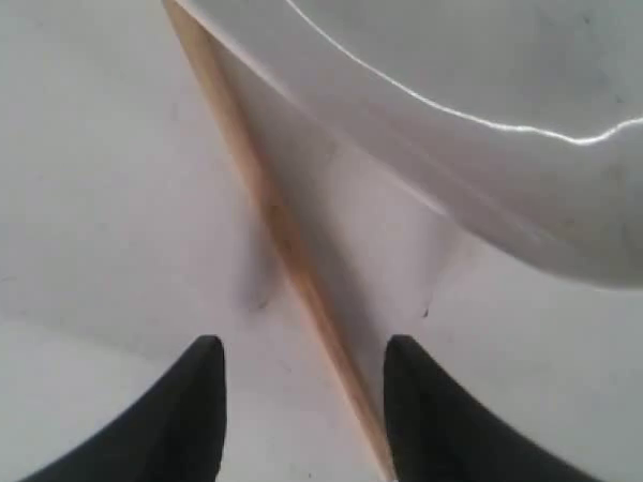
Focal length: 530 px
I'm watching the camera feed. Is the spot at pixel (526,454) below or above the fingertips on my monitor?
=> below
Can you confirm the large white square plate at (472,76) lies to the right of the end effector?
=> yes
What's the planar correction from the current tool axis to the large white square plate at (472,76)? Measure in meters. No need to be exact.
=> right: 0.04m and up: 0.06m
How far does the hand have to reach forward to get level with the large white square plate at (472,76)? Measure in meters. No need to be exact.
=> 0.05m
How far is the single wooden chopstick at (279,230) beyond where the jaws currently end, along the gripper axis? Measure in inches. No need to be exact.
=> 1in
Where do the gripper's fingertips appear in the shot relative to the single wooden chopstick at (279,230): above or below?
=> below
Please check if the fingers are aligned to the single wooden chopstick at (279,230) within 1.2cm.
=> no
